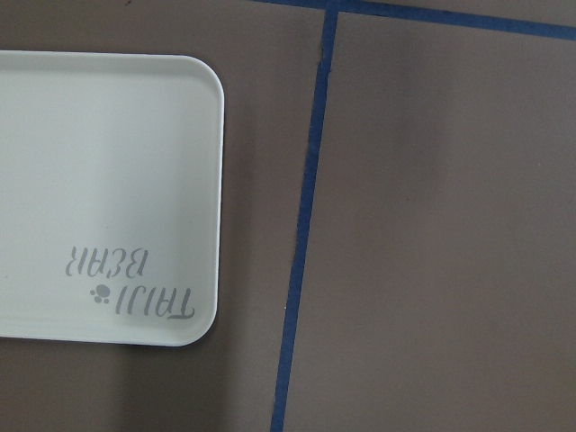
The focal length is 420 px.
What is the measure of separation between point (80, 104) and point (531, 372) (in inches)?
16.56

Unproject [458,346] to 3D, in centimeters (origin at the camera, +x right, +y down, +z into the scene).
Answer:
(13.7, 10.6, 33.6)

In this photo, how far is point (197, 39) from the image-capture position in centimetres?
32.8

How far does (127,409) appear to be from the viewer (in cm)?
34.1

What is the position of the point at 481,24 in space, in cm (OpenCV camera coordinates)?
(15.1, -14.8, 32.4)

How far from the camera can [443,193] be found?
0.330 metres

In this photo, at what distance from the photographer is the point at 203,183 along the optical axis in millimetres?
331

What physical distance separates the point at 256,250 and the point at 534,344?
0.776ft

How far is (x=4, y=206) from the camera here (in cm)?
33.4

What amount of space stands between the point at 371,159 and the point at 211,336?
0.191m

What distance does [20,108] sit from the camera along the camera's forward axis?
33.1 centimetres

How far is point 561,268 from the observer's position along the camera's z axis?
1.088 ft

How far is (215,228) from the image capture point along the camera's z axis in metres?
0.332

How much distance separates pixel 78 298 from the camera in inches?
13.25

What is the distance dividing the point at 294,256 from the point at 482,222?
15.2cm

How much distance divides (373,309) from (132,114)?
9.71 inches

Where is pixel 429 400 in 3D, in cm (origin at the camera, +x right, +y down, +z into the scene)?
(11.4, 15.1, 33.8)

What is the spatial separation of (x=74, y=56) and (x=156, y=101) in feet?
0.237
